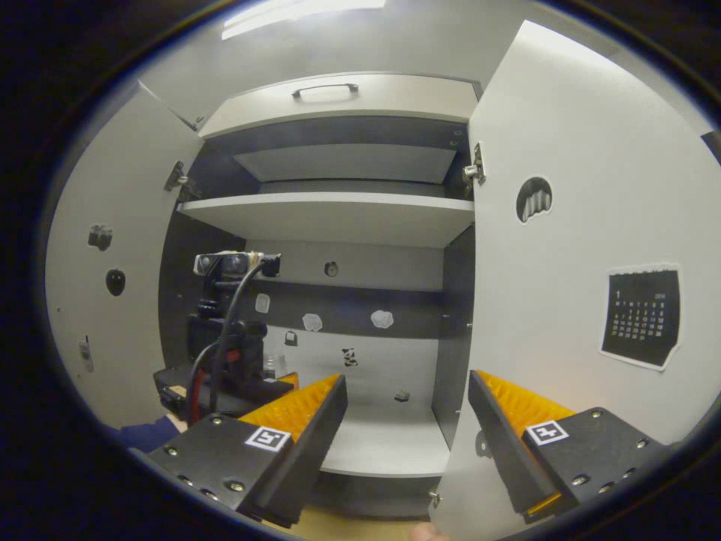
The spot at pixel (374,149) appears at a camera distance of 40.8 cm.
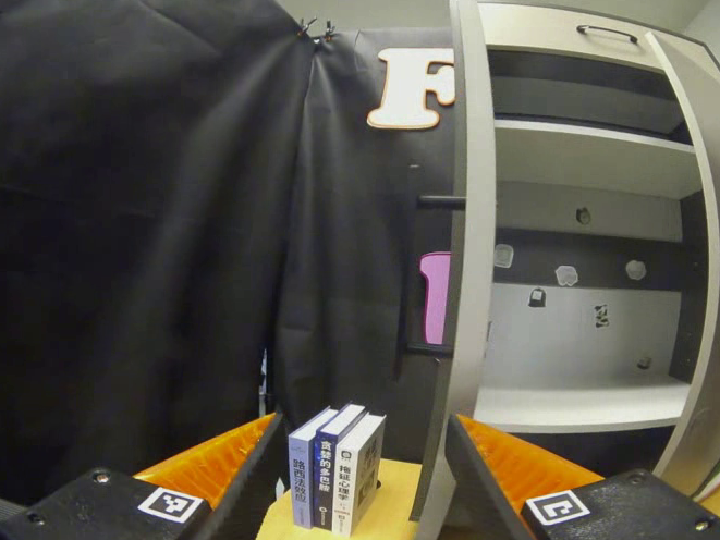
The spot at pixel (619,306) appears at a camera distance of 53.5 cm.
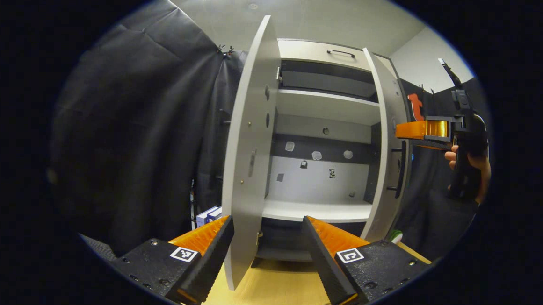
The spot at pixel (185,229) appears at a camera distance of 61.2 cm.
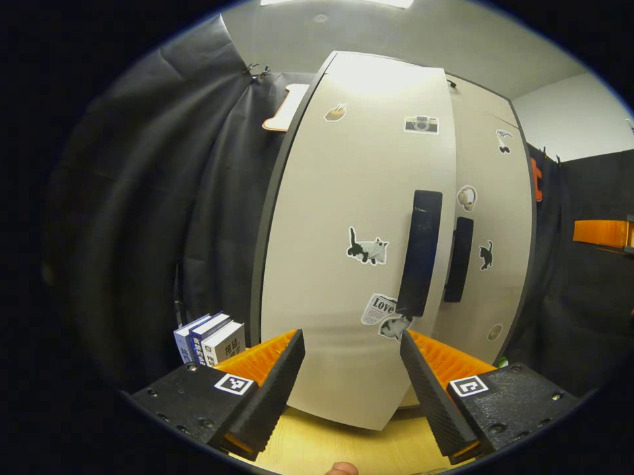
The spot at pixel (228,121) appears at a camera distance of 65.8 cm.
